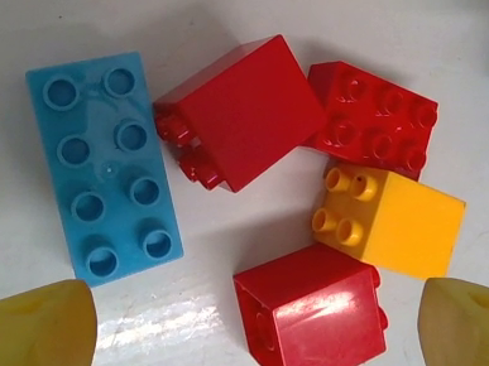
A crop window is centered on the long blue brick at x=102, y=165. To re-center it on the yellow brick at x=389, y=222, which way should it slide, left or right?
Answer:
Right.
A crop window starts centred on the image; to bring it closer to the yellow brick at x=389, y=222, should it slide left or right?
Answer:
Right.
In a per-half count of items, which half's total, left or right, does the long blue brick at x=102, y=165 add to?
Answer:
Left.
